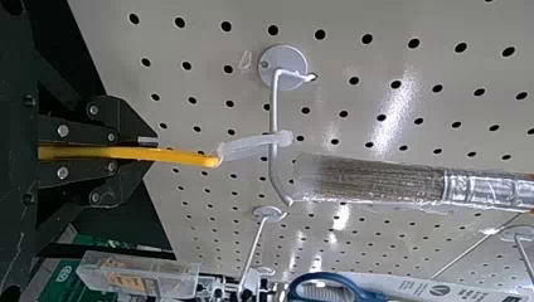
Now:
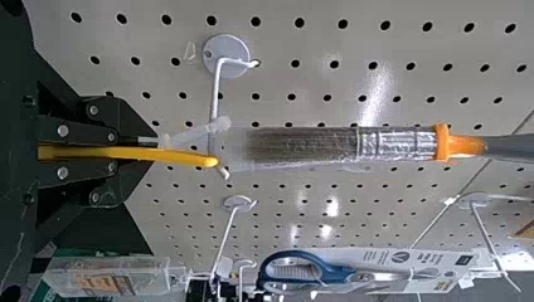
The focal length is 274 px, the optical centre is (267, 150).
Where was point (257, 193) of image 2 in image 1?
hidden
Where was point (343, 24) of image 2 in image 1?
[414, 44]
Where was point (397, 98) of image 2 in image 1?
[457, 124]
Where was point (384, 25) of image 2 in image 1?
[460, 48]
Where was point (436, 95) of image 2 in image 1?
[500, 123]
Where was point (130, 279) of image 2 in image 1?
[158, 283]
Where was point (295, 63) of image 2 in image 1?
[354, 80]
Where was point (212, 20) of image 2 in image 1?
[273, 30]
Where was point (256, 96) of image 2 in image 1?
[306, 110]
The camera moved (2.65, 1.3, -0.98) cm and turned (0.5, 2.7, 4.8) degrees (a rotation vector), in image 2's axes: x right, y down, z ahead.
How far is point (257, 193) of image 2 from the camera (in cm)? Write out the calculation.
Match in image 1: hidden, so can't triangulate
Estimated depth ≈ 31.0 cm
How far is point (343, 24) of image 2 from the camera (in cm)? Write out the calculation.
Match in image 1: (414, 44)
Lens distortion: small
With the camera's turn undone = (414, 44) rotated by (-0.5, -2.7, -4.8) degrees = (388, 38)
Parallax in x = 388 − 343 = 45 px
Pixels from centre = 388 − 267 = 121 px
Depth = (focal length × move right − pixels from centre × move ahead) ÷ parallax = (274 × 2.65 − 121 × (-0.98)) ÷ 45 = (726.1 − (-118.58)) ÷ 45 = 844.68 ÷ 45 = 18.8 cm
